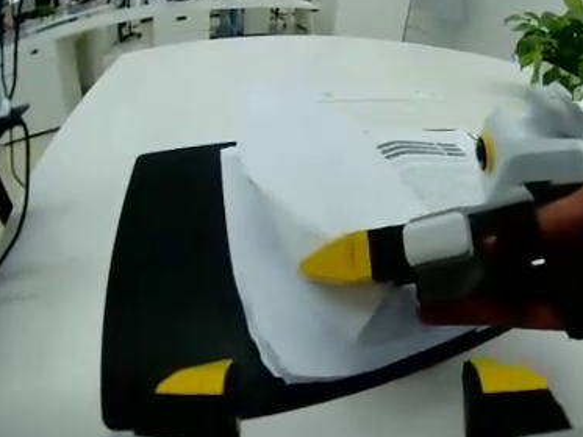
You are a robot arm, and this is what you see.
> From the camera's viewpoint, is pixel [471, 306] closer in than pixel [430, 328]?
Yes
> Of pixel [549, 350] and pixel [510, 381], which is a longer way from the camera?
Pixel [549, 350] is the farther one.
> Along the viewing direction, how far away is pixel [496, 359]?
Somewhere near 19.1 cm.
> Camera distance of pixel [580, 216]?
About 11.4 cm from the camera.
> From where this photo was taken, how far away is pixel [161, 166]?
Around 36.8 cm.
